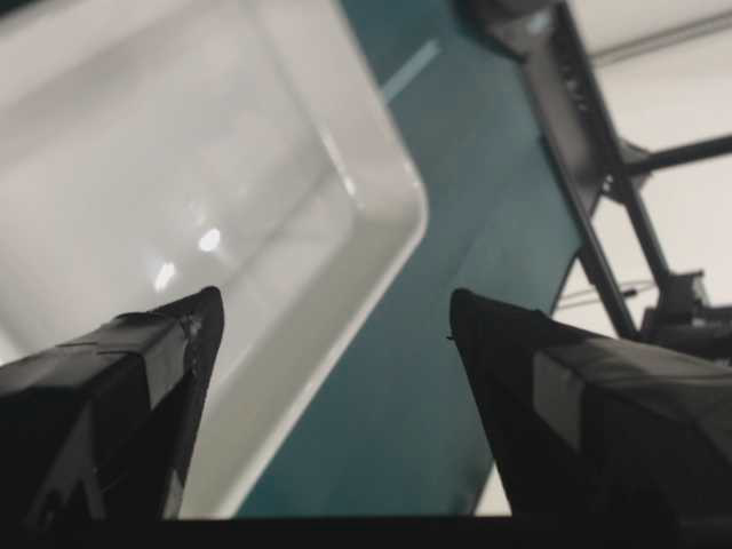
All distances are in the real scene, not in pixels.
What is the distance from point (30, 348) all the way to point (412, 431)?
0.271m

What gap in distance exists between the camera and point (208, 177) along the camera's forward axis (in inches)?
15.08

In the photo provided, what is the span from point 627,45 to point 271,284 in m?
0.998

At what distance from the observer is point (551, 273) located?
0.691 meters

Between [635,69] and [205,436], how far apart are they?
1.085m

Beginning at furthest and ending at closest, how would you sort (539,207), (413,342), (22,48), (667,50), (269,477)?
1. (667,50)
2. (539,207)
3. (413,342)
4. (269,477)
5. (22,48)

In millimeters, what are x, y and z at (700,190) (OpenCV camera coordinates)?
(624, -142, 1299)

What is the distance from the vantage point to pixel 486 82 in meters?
0.628

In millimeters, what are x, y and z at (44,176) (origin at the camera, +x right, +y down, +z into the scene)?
(-133, -40, 312)

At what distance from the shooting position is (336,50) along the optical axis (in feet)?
1.400

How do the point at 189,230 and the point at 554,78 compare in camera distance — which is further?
the point at 554,78

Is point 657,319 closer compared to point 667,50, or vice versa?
point 657,319

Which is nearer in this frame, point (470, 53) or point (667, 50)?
point (470, 53)

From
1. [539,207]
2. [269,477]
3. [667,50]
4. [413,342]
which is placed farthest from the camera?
[667,50]

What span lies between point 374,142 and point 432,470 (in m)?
0.229

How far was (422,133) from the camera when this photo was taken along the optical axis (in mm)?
542

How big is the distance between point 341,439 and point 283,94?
0.686 feet

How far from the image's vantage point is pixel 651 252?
89.3 cm

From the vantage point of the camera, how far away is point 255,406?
37.3cm

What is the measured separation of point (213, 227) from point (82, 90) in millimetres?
93

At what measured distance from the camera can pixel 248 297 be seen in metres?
0.395

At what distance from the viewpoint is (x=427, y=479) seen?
499 mm

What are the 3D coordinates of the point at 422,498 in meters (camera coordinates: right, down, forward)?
(0.047, 0.154, 0.491)
